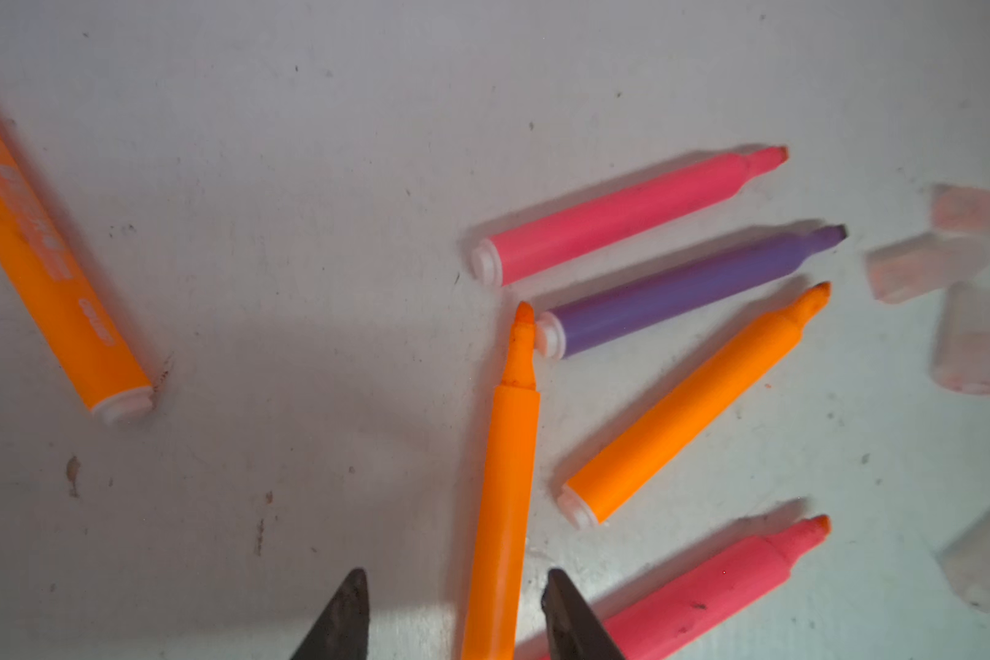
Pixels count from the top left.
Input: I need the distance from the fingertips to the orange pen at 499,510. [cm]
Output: 3.4
